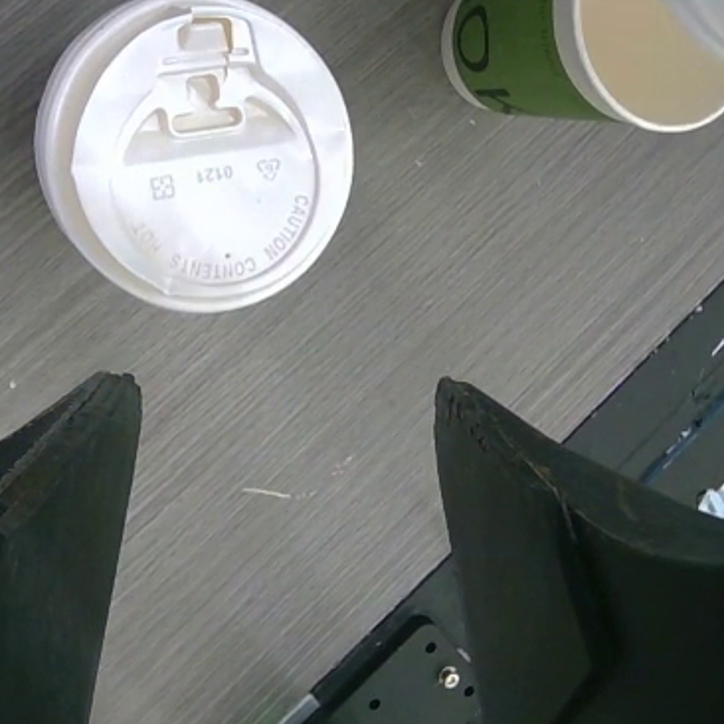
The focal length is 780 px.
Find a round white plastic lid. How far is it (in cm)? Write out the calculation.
Location: (194, 135)
Edges: (83, 37), (310, 264)
Apparent size = sqrt((310 - 83)^2 + (264 - 37)^2) = 321 px
True size ≈ 8.7 cm
Depth = focal length * true size / apparent size = 780 * 8.7 / 321 = 21.1 cm
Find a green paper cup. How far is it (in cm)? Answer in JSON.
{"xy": [564, 32], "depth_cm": 26.0}
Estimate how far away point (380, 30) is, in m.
0.348
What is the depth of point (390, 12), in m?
0.348
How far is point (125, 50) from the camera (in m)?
0.194
